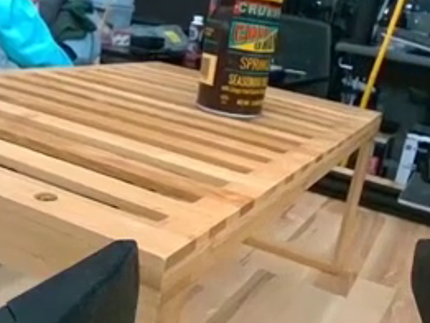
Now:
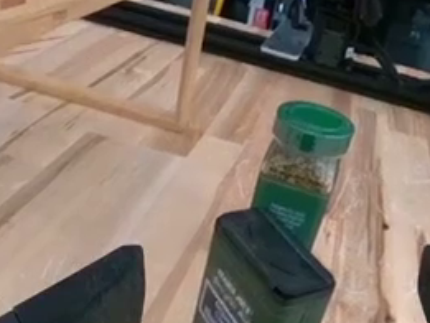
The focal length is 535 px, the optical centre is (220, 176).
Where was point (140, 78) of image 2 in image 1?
[294, 223]
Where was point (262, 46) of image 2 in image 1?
[399, 199]
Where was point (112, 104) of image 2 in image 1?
[277, 246]
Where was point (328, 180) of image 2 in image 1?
out of view
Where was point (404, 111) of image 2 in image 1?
out of view
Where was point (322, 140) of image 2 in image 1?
out of view
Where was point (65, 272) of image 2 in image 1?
out of view
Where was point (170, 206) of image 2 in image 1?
out of view
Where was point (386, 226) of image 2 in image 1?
out of view
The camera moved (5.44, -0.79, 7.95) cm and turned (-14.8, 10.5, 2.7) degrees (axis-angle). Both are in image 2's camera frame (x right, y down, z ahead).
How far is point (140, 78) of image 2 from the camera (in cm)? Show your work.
In image 1: (294, 223)
Lens distortion: small
Without the rotation = (294, 223) rotated by (14.8, -10.5, -2.7) degrees = (194, 82)
Parallax in x = 194 - 140 = 54 px
Pixels from centre = 194 - 220 = -26 px
Depth = (focal length × move right - pixels from centre × move ahead) / parallax = (535 × 5.44 - (-26) × 7.95) / 54 = (2910.4 - (-206.7)) / 54 = 3117.1 / 54 = 57.7 cm
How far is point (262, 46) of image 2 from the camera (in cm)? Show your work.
In image 1: (399, 199)
Lens distortion: small
Without the rotation = (399, 199) rotated by (14.8, -10.5, -2.7) degrees = (295, 55)
Parallax in x = 295 - 262 = 33 px
Pixels from centre = 295 - 220 = 75 px
Depth = (focal length × move right - pixels from centre × move ahead) / parallax = (535 × 5.44 - 75 × 7.95) / 33 = (2910.4 - 596.25) / 33 = 2314.15 / 33 = 70.1 cm
